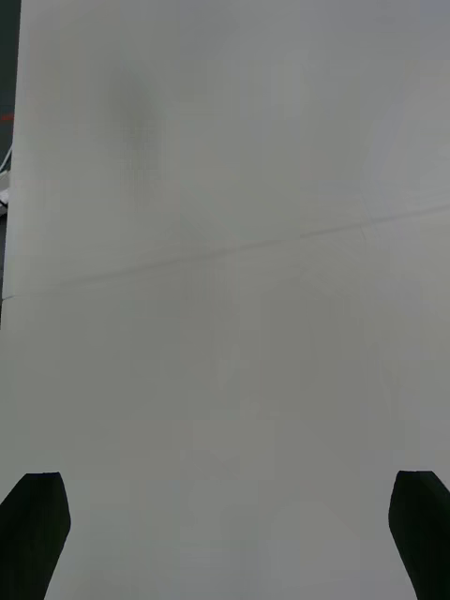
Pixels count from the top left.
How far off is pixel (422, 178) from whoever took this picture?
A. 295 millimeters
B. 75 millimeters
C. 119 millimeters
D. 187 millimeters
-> A.
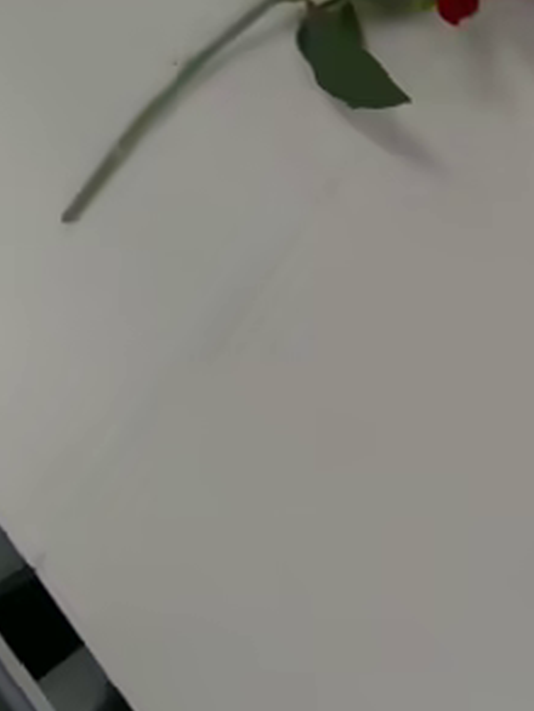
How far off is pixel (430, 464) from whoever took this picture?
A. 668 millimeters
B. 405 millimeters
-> B.
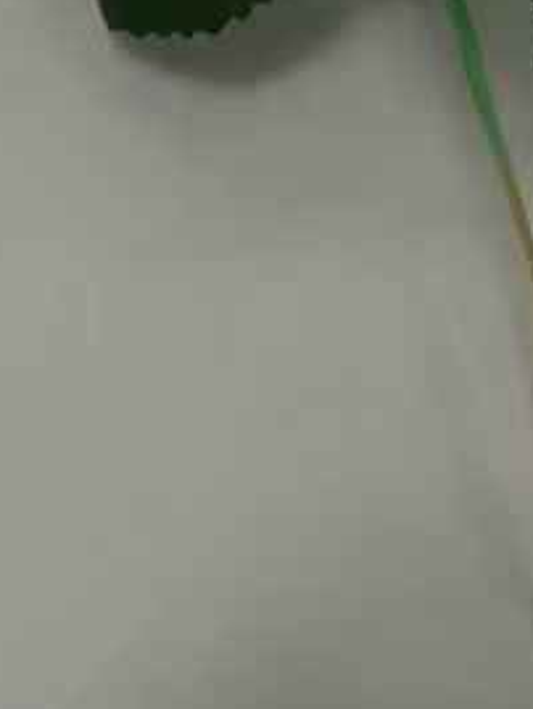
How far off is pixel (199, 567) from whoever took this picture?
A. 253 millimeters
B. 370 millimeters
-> A.
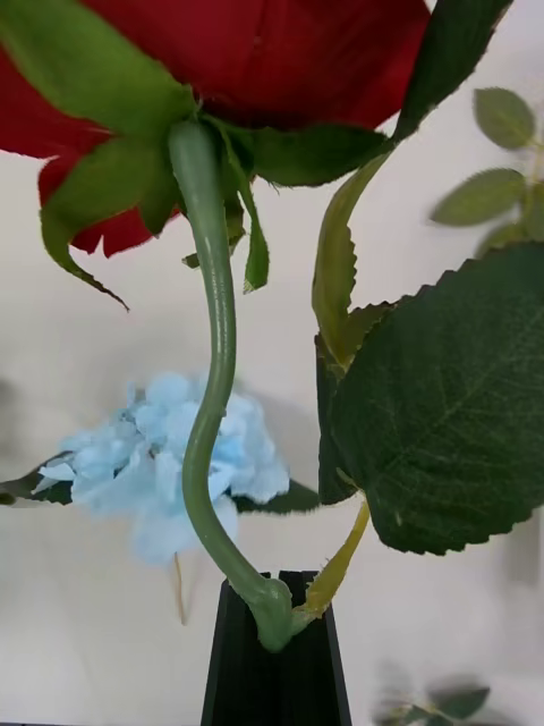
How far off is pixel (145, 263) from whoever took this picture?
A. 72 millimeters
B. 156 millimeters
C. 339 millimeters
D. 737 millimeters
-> C.
